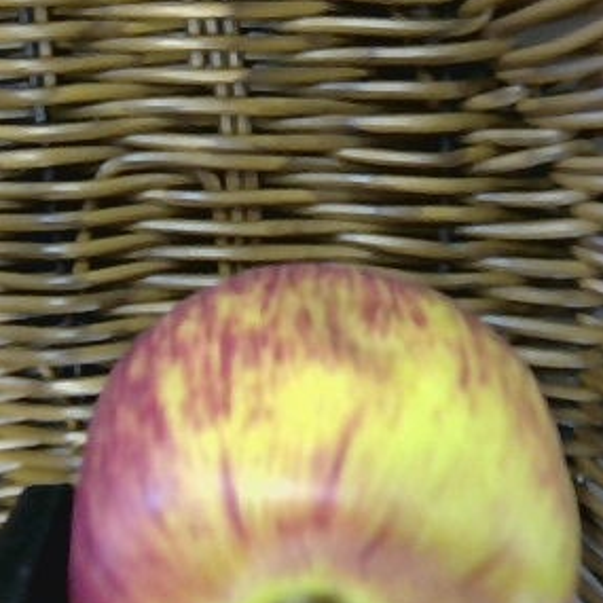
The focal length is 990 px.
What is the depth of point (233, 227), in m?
0.168
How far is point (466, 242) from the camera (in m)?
0.170
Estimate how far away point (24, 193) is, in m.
0.166
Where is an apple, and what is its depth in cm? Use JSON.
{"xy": [326, 506], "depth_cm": 11.1}
